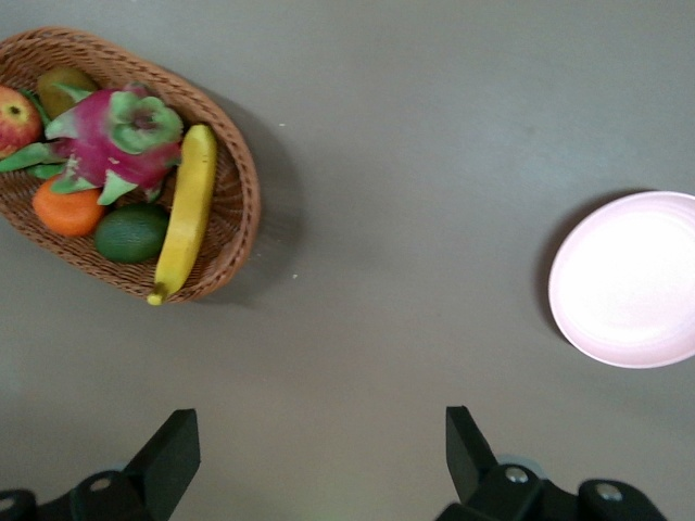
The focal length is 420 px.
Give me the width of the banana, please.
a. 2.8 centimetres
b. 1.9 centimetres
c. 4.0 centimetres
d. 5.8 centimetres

c.

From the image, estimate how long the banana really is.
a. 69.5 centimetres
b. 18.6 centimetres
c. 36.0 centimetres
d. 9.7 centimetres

b.

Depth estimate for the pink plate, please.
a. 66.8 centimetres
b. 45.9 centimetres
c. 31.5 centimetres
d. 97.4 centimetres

b.

